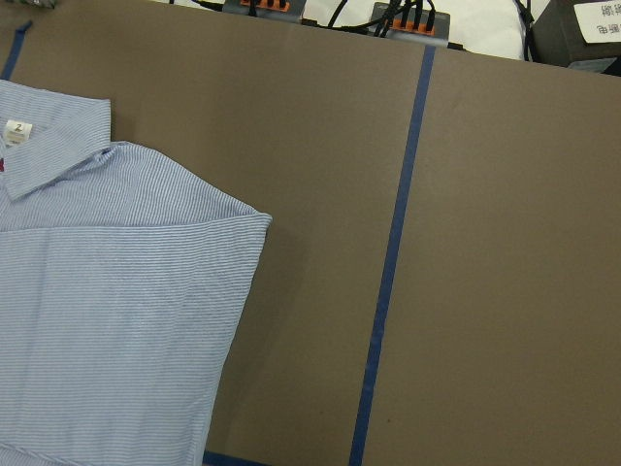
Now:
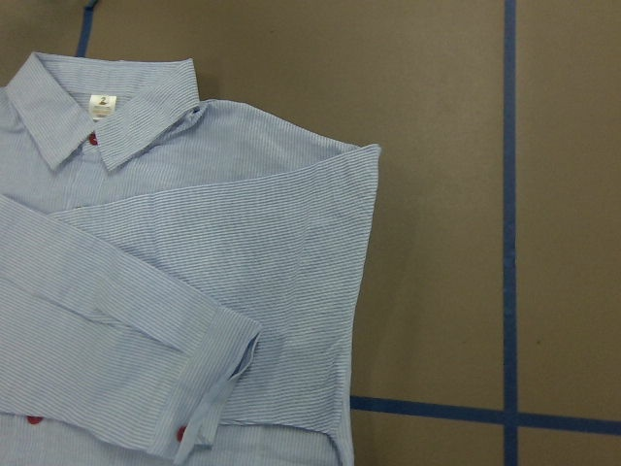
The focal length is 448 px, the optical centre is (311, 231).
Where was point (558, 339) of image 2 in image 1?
[407, 422]
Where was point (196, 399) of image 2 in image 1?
[56, 438]
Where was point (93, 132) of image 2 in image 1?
[3, 158]
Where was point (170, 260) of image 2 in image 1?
[55, 297]
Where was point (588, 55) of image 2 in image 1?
[484, 152]
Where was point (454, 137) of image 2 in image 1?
[346, 213]
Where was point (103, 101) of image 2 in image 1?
[18, 128]
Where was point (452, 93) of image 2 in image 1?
[352, 170]
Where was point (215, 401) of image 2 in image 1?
[74, 443]
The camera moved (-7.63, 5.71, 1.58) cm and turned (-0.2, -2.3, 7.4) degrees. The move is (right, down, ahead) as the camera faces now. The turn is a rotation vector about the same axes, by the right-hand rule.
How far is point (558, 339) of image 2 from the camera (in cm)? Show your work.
Match in image 1: (407, 422)
Lens distortion: small
Corrected for the turn = (407, 422) rotated by (0.2, 2.3, -7.4) degrees = (450, 407)
Parallax in x = 450 - 558 = -108 px
Pixels from centre = 450 - 311 = 139 px
Depth = (focal length * move right - pixels from centre * move ahead) / parallax = (448 * (-7.63) - 139 * 1.58) / (-108) = (-3418.24 - 219.62) / (-108) = -3637.86 / (-108) = 33.7 cm
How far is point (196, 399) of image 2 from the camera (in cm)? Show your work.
Match in image 1: (56, 438)
Lens distortion: small
Corrected for the turn = (56, 438) rotated by (0.2, 2.3, -7.4) degrees = (107, 461)
Parallax in x = 107 - 196 = -89 px
Pixels from centre = 107 - 311 = -204 px
Depth = (focal length * move right - pixels from centre * move ahead) / parallax = (448 * (-7.63) - (-204) * 1.58) / (-89) = (-3418.24 - (-322.32)) / (-89) = -3095.92 / (-89) = 34.8 cm
